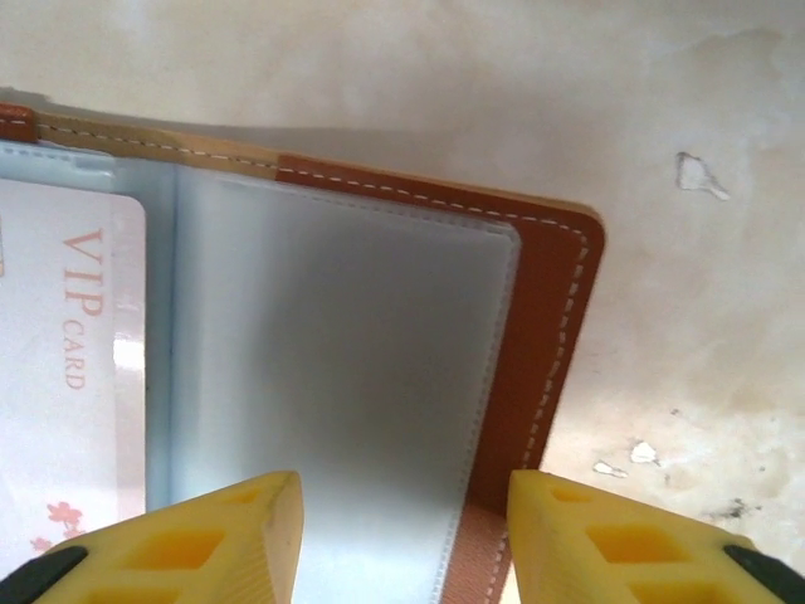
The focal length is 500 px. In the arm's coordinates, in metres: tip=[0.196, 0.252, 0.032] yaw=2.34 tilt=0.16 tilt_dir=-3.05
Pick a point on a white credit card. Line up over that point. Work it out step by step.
White credit card: at (71, 244)
Where the gripper would land: (399, 454)
Gap right in the picture ≈ -0.057 m
Gap up in the picture ≈ 0.046 m
Picture right, in the arm's axes = (cos(yaw), sin(yaw)) = (cos(2.34), sin(2.34)) = (-0.696, 0.718)
Picture up, in the arm's axes = (-sin(yaw), cos(yaw)) = (-0.718, -0.696)
Move = gap right · picture right + gap up · picture up = -0.057 · (-0.696, 0.718) + 0.046 · (-0.718, -0.696) = (0.007, -0.073) m
Goal = tip + move = (0.196, 0.252) + (0.007, -0.073) = (0.203, 0.179) m
Distance to move = √(0.007² + (-0.073)²) = 0.073 m
Lined up to begin with (within 0.02 m)? 0.073 ≥ 0.02, so no
